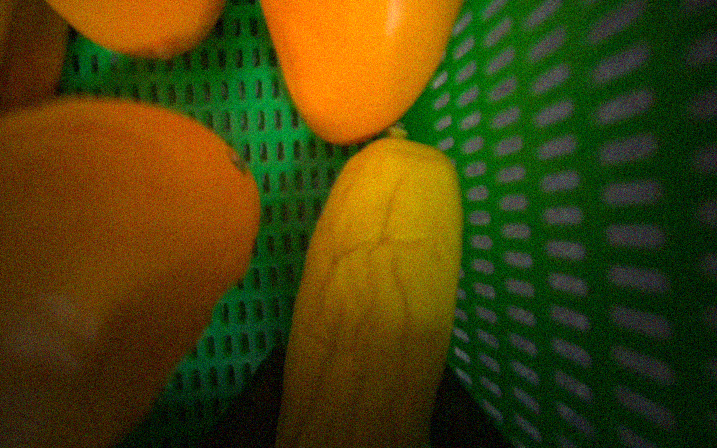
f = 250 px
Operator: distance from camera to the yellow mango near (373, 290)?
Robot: 2.8 inches
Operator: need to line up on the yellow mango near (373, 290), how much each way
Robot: Right: 0.2 inches, up: 1.5 inches
